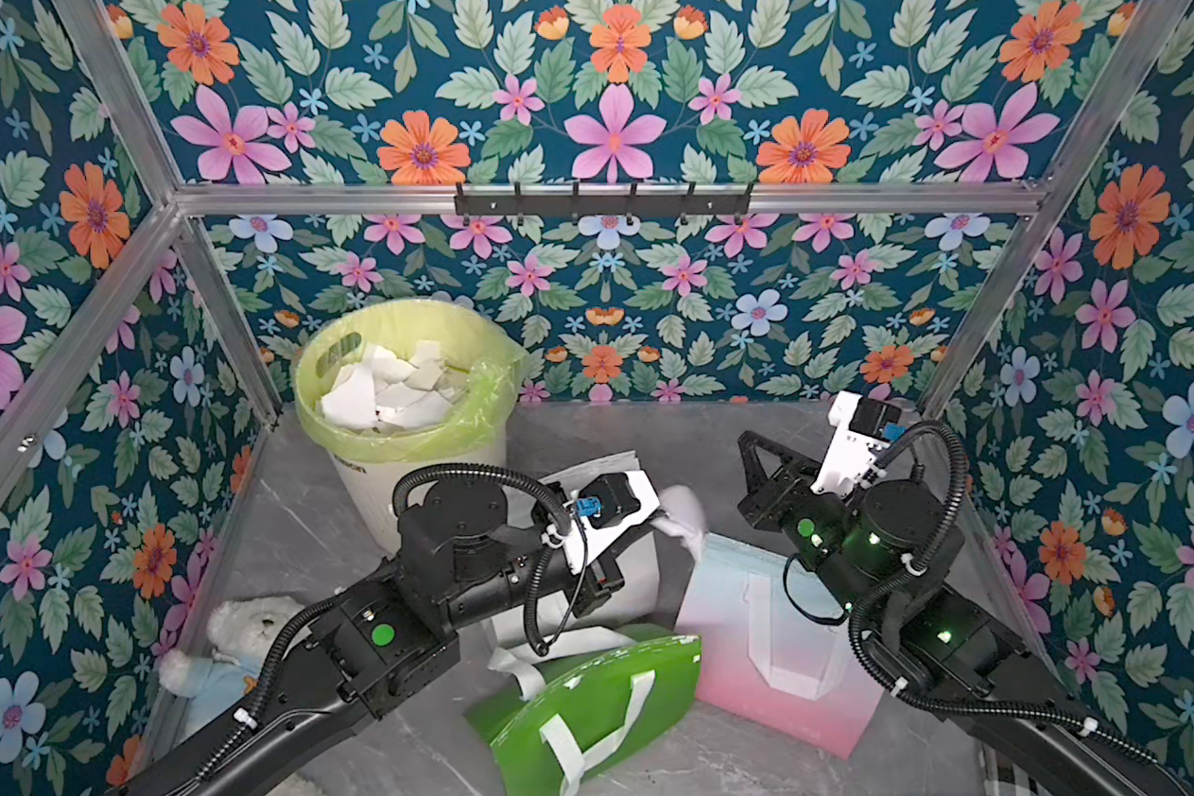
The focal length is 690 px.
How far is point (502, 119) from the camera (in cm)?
87.7
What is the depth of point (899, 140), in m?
0.907
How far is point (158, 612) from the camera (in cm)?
97.1
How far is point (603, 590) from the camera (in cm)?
52.1
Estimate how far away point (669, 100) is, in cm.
86.5
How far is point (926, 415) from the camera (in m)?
1.247
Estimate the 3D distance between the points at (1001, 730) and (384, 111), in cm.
90.9
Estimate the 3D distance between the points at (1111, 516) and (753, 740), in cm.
53.4
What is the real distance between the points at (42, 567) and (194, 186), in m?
0.535
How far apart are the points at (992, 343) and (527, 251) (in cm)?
75.1
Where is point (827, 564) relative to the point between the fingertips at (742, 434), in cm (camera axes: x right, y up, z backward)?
4.2, -11.3, 10.9
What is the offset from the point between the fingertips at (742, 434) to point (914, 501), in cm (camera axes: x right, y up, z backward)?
8.1, -5.8, 17.5
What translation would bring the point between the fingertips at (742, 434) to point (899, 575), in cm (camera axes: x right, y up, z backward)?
6.1, -10.9, 19.3
